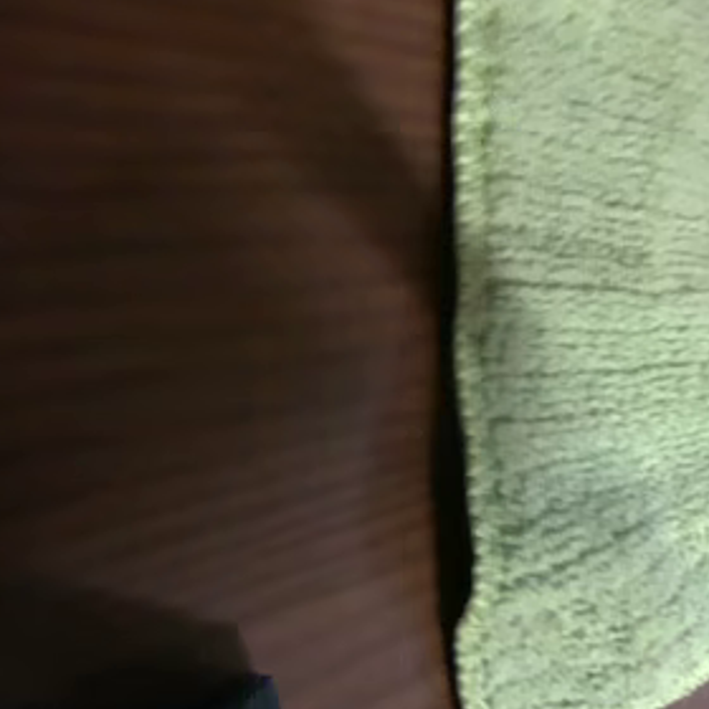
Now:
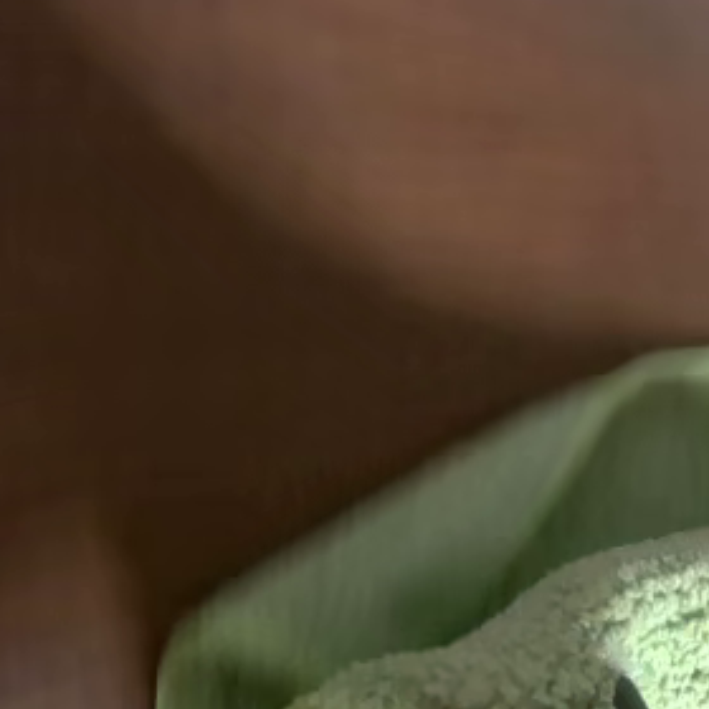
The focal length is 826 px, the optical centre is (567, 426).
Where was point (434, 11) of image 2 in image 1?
out of view
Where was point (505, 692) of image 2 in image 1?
moved
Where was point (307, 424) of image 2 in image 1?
out of view
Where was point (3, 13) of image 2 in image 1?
out of view
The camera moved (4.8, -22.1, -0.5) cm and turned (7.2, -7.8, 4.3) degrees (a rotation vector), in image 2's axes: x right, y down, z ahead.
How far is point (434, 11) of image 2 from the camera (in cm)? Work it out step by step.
Same point in image 1: out of view, so can't triangulate
Estimated depth ≈ 15.7 cm
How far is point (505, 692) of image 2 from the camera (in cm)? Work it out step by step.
Same point in image 1: it moved, so can't triangulate
Estimated depth ≈ 8.3 cm
